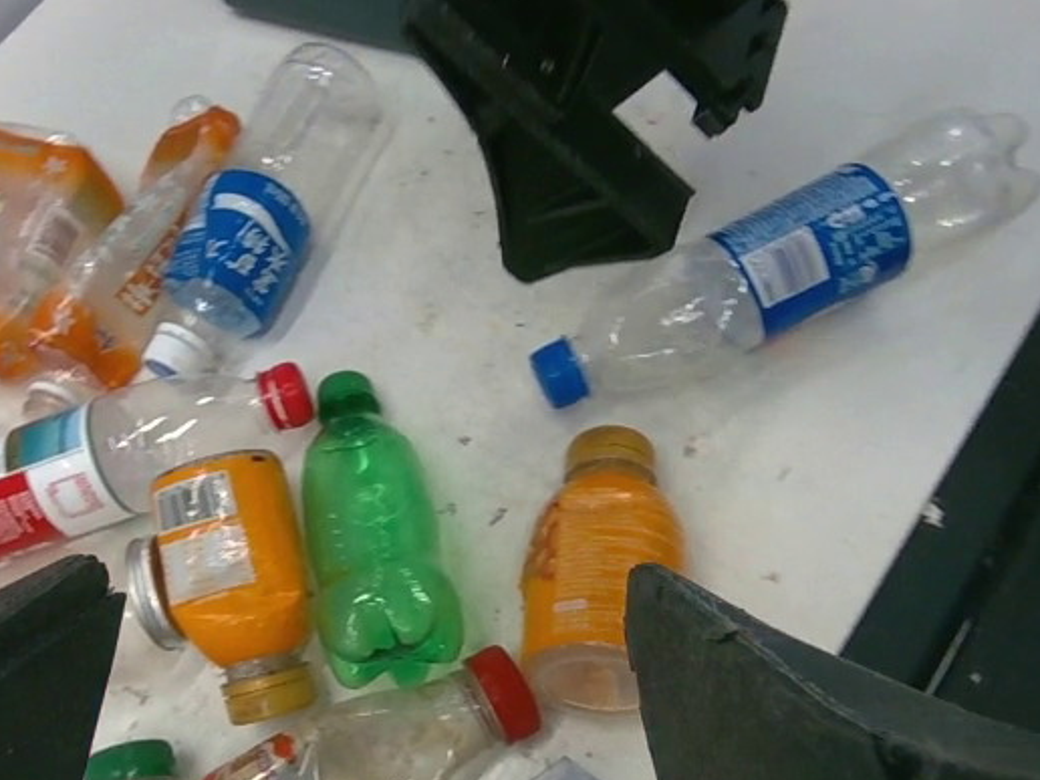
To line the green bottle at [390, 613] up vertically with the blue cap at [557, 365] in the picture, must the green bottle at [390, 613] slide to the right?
Yes

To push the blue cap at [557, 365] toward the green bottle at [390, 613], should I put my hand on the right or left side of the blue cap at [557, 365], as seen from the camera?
Right

